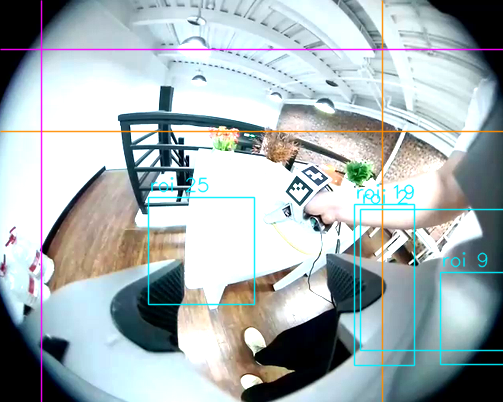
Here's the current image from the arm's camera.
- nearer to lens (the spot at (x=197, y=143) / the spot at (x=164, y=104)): spot at (x=164, y=104)
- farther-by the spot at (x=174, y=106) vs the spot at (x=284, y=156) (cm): 298.2
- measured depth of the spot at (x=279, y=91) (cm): 461.3
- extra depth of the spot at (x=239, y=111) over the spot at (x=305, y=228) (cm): 434.3
